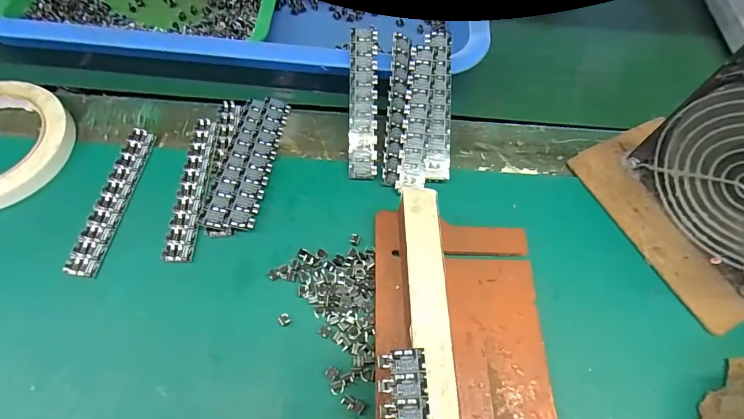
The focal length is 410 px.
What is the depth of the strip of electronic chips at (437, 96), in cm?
29.7
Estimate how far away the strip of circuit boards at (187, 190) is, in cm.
28.3
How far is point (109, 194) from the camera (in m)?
0.274
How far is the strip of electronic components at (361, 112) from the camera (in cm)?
29.6
